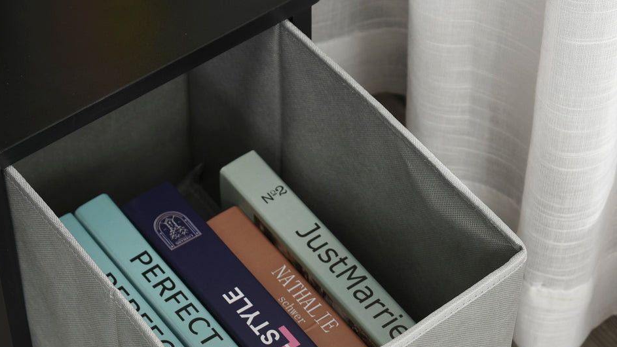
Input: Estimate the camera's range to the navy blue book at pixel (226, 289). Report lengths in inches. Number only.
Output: 47.2
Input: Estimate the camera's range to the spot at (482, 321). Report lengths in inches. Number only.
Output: 43.5
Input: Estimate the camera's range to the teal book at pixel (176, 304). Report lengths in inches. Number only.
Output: 47.0
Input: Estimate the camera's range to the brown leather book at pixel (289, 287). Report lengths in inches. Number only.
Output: 48.1
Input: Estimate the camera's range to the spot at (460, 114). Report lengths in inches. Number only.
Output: 53.9
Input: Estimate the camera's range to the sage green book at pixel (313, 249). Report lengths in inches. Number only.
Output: 48.7
